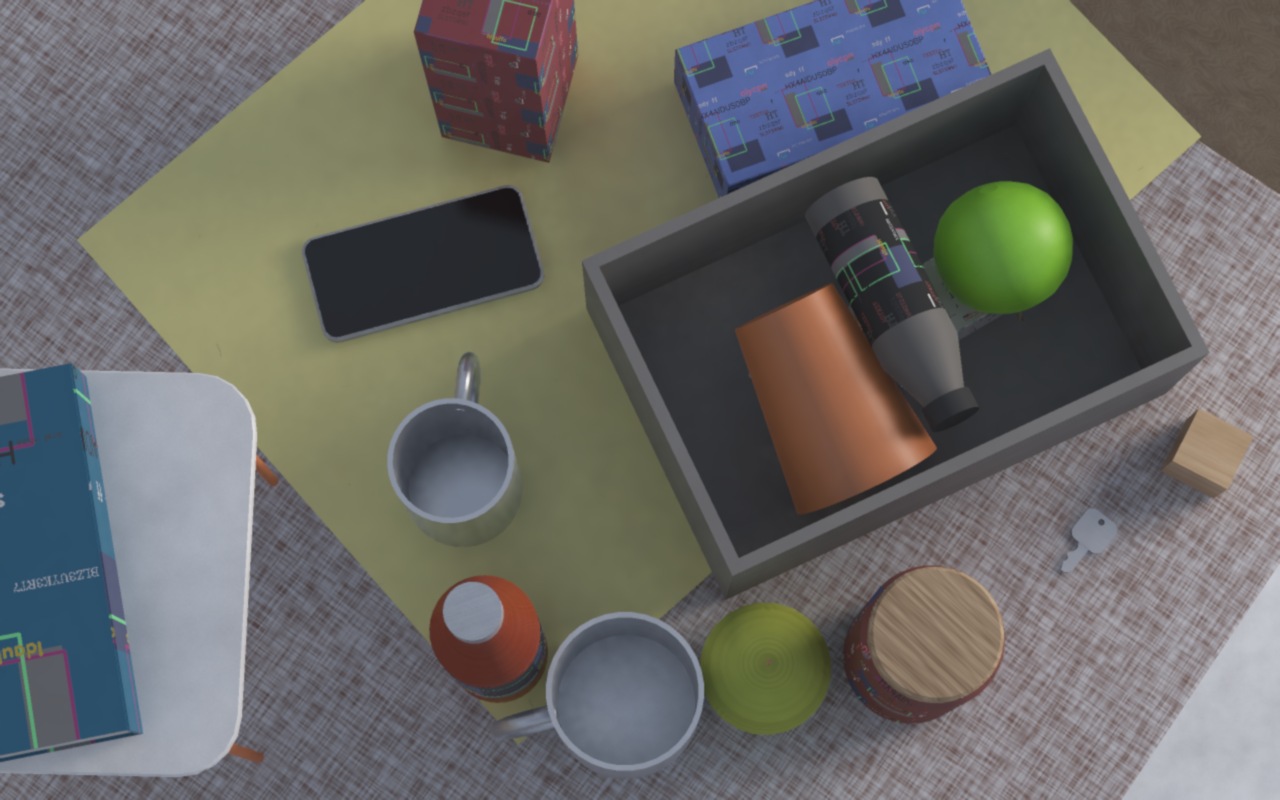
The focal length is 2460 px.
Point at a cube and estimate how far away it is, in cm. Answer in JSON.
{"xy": [1206, 453], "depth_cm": 146.9}
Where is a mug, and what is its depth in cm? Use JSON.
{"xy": [456, 466], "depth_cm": 150.0}
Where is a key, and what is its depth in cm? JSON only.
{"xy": [1089, 537], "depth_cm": 149.3}
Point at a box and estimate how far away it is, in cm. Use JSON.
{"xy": [499, 70], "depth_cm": 138.2}
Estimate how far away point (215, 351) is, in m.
1.52
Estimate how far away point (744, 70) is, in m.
1.49
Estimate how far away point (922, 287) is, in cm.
140.5
